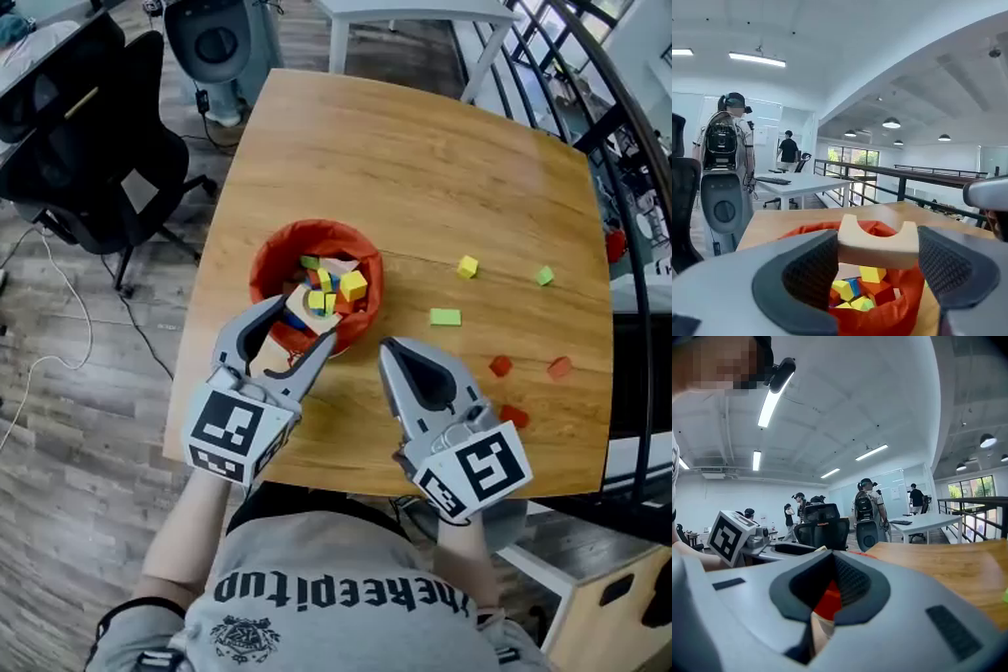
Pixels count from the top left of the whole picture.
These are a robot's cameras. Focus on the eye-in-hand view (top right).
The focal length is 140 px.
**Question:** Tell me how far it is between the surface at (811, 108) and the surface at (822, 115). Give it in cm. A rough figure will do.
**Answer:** 44

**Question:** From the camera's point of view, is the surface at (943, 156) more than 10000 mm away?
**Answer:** No

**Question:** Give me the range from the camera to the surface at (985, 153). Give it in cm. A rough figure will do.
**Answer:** 340

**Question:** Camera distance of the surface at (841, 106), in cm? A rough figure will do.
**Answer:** 285

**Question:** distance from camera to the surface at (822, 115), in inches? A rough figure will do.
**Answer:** 154

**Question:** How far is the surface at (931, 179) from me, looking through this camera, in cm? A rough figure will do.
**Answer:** 93

